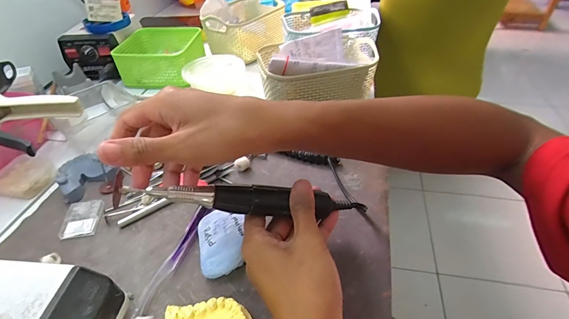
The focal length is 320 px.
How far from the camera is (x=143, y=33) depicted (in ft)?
2.046

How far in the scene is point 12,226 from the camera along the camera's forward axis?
351mm

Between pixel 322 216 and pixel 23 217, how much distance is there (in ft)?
1.098

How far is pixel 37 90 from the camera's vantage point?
53.1cm

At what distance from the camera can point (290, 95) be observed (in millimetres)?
440

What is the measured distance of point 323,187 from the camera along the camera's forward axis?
381 mm

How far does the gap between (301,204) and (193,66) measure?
0.378 m

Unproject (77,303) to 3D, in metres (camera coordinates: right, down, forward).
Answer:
(-0.144, 0.101, 0.223)

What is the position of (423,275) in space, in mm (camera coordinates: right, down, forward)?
(501, 418, 1160)

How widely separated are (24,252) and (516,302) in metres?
1.322

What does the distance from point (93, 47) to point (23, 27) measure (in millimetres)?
152

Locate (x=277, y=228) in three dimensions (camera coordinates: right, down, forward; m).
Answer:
(-0.006, 0.063, 0.294)

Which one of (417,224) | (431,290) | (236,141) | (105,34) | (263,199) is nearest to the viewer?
(236,141)

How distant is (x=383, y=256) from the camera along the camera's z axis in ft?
1.013

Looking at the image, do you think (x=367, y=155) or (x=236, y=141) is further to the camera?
(x=367, y=155)

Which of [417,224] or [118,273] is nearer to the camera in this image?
[118,273]

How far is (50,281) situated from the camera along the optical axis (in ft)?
0.755

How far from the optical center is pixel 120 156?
8.70 inches

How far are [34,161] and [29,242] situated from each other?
5.31 inches

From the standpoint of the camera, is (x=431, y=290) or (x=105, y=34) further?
(x=431, y=290)

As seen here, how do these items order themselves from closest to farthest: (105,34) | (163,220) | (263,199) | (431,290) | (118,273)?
(263,199)
(118,273)
(163,220)
(105,34)
(431,290)

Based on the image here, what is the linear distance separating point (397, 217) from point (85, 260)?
1.123 metres

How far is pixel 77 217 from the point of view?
0.356 meters
